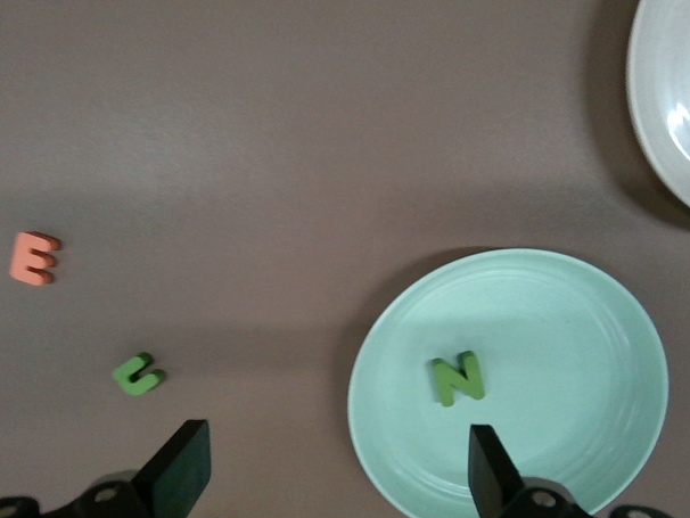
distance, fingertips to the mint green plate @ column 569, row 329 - 0.188m
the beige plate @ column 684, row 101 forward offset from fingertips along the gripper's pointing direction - 0.105m
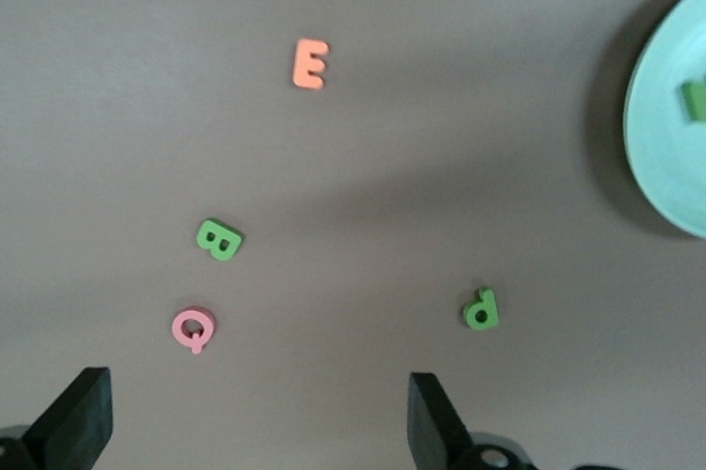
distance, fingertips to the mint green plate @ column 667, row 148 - 0.364m
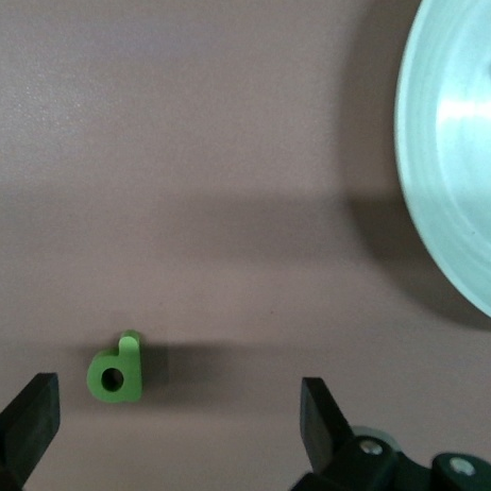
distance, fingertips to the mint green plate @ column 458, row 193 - 0.145m
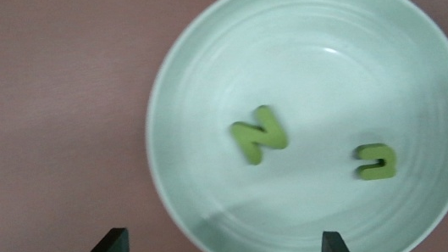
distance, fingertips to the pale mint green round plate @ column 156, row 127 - 0.086m
